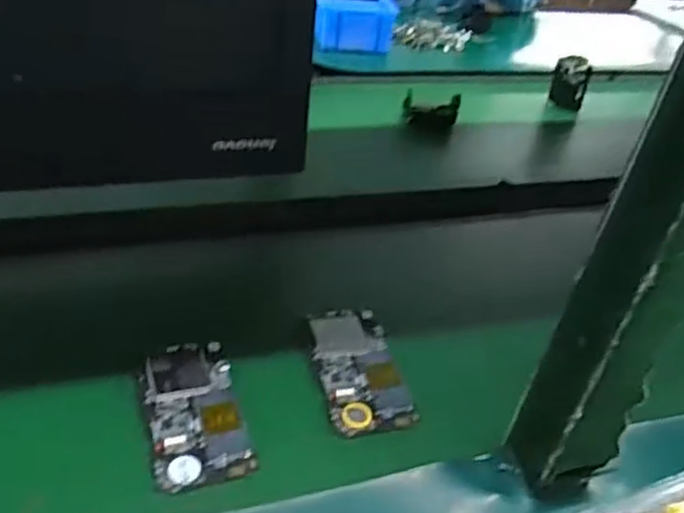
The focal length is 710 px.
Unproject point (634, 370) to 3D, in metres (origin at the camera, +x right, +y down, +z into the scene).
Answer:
(0.163, 0.063, 0.398)

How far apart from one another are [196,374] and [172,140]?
21.2cm

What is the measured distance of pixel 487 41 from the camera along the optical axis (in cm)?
133.0

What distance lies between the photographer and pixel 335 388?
53.3 centimetres

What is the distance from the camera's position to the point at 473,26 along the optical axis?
122.4 centimetres

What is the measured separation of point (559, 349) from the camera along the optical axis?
16.56 inches

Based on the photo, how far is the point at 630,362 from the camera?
1.287 feet

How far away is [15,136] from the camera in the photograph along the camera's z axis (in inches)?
21.91

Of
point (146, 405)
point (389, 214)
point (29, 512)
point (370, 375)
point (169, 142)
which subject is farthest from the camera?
point (389, 214)

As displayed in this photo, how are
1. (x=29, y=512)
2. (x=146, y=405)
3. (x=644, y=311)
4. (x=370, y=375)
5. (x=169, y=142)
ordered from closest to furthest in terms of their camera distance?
1. (x=644, y=311)
2. (x=29, y=512)
3. (x=146, y=405)
4. (x=370, y=375)
5. (x=169, y=142)

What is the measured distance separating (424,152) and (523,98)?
0.239 metres

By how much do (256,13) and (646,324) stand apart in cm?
39.3

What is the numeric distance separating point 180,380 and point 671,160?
353 mm

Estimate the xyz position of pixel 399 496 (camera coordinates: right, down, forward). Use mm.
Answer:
(36, 151, 449)

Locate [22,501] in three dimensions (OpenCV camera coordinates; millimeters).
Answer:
(-187, 143, 416)

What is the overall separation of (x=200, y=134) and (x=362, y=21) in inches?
21.94

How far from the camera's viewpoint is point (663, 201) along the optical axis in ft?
1.109

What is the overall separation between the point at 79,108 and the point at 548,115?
719mm

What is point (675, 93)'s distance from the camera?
32.6cm

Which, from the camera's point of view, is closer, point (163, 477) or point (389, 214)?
point (163, 477)

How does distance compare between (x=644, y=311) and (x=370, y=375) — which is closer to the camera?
(x=644, y=311)

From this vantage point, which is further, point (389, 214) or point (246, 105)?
point (389, 214)

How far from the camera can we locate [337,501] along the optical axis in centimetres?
44.3
